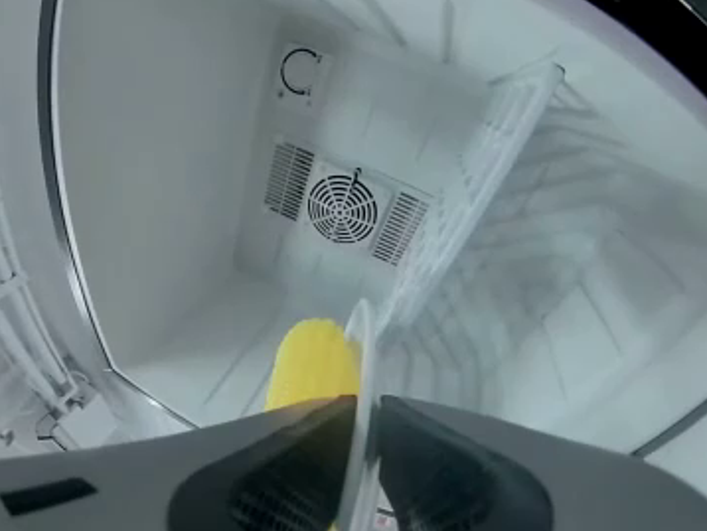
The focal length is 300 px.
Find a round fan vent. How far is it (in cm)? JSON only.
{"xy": [342, 202], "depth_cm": 32.2}
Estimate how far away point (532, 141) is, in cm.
25.8
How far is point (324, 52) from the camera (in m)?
0.26
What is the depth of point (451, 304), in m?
0.37
